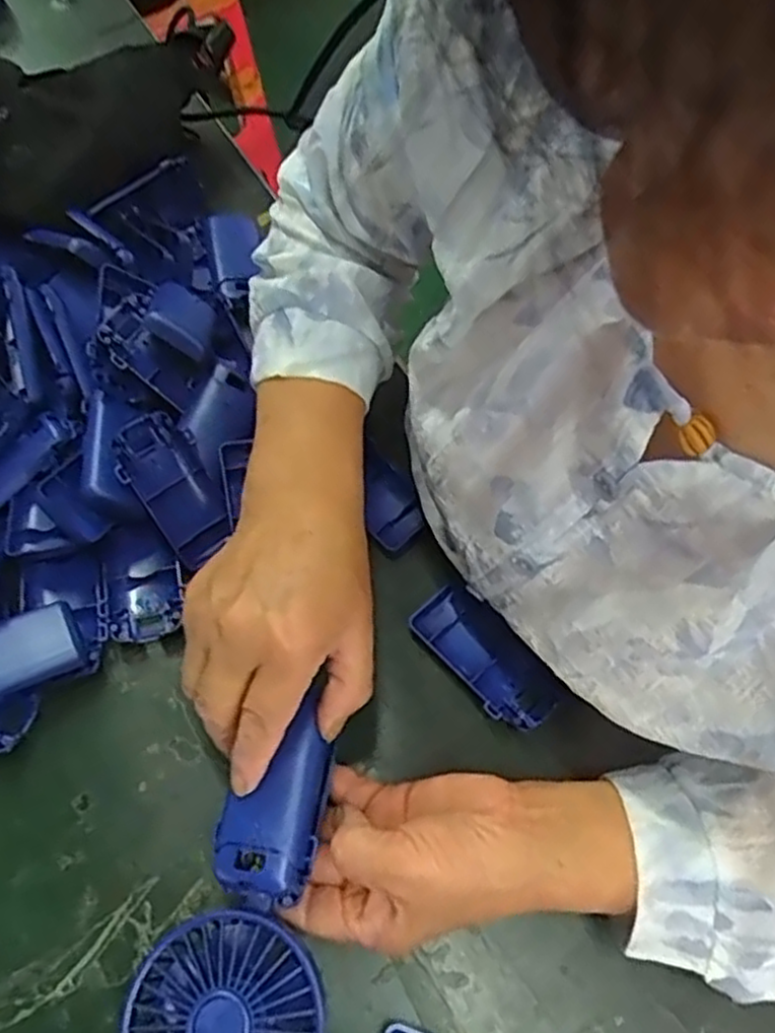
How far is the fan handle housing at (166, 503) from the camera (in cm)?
46.2
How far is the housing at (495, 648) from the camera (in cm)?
44.9
